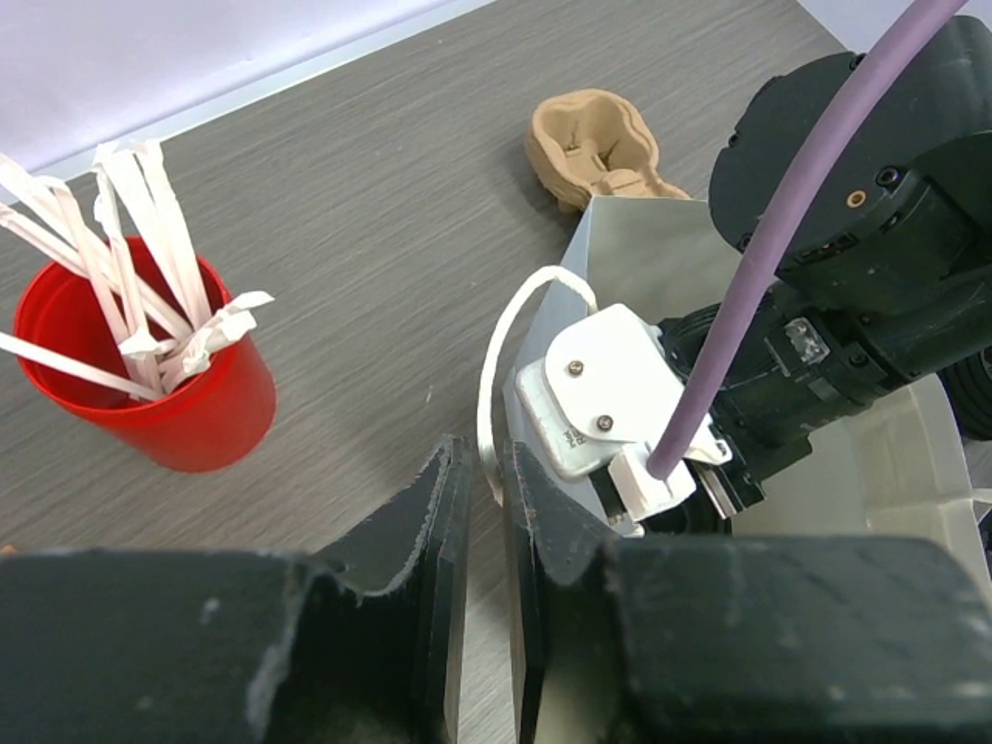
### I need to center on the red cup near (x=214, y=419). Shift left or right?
left

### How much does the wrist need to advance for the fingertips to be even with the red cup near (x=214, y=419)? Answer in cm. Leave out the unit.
13.2

